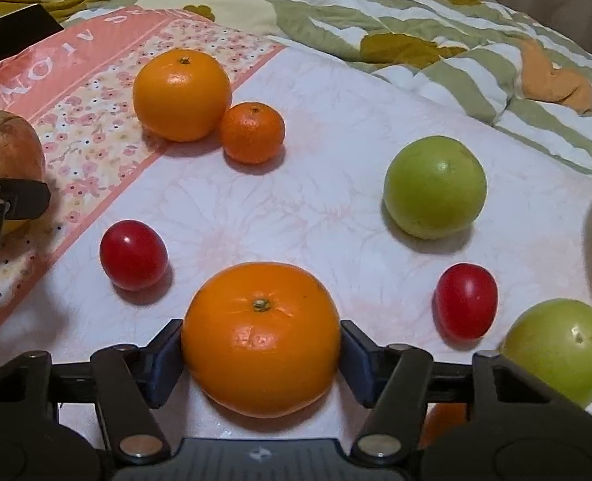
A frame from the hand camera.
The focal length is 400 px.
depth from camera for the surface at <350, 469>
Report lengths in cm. That's 5.3 centimetres.
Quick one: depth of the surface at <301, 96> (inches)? Approximately 10.5 inches.
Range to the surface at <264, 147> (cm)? I'd estimate 21.4 centimetres.
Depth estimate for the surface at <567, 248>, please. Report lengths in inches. I'd say 8.5 inches.
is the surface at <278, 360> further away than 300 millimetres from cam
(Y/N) N.
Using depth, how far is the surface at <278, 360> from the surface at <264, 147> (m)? Estimated: 0.132 metres.
